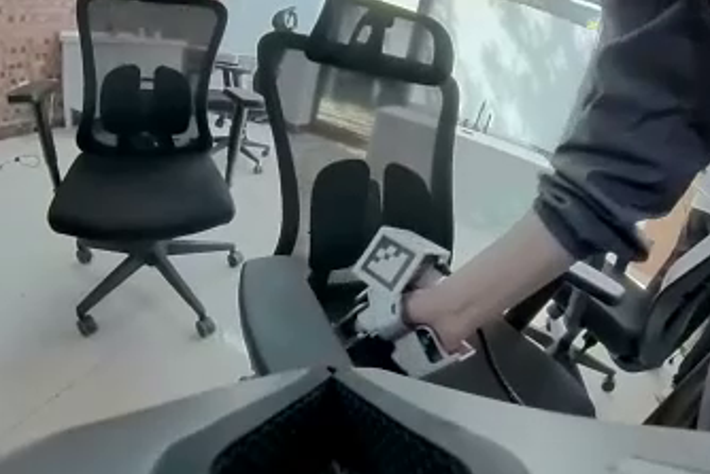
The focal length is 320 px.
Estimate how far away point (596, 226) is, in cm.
23.6
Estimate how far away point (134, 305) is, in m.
1.008
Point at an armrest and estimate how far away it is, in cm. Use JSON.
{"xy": [279, 317], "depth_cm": 30.4}
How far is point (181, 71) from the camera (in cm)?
103.5
